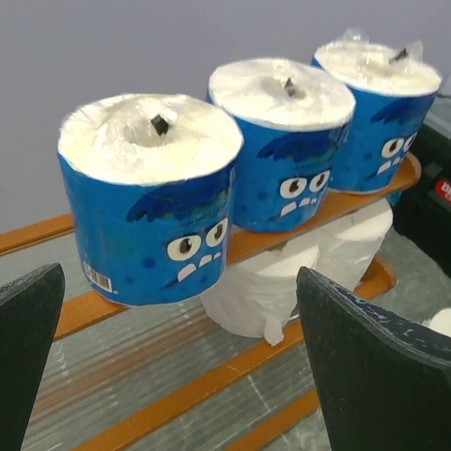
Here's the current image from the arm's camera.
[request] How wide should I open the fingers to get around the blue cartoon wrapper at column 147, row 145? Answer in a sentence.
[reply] It measures about 9.6 centimeters.
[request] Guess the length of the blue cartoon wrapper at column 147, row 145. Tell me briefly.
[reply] Best guess, 13.7 centimeters.
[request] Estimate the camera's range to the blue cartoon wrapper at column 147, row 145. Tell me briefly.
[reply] 23.0 centimeters, roughly.
